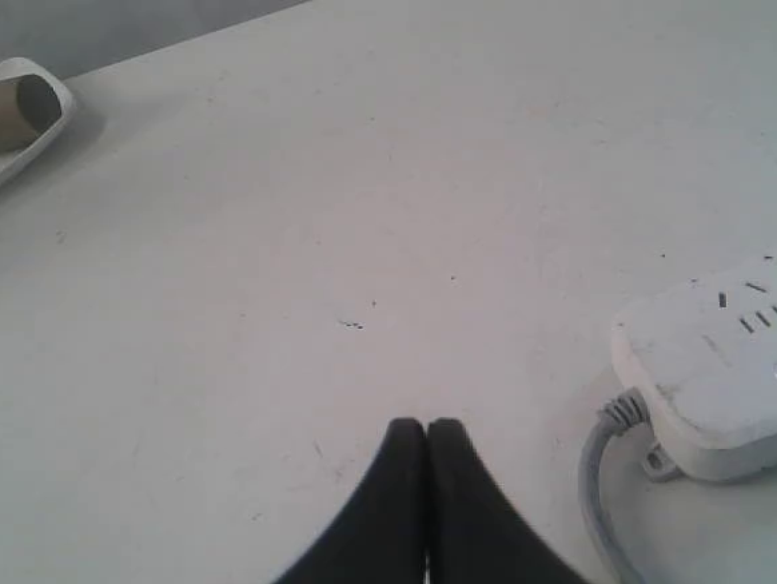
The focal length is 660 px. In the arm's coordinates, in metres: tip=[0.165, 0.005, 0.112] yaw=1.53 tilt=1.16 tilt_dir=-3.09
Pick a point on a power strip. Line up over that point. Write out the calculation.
Power strip: at (740, 382)
Spot straight below the gripper: below the picture
Error right in the picture ≈ 0.084 m
Error up in the picture ≈ 0.061 m
Picture right, in the arm's axes = (cos(yaw), sin(yaw)) = (cos(1.53), sin(1.53)) = (0.041, 0.999)
Picture up, in the arm's axes = (-sin(yaw), cos(yaw)) = (-0.999, 0.041)
Move = error right · picture right + error up · picture up = 0.084 · (0.041, 0.999) + 0.061 · (-0.999, 0.041) = (-0.057, 0.086) m
Goal = tip + move = (0.165, 0.005) + (-0.057, 0.086) = (0.108, 0.091) m
Length of the move = √((-0.057)² + 0.086²) = 0.103 m
Already lined up (within 0.02 m)? 0.103 ≥ 0.02, so no
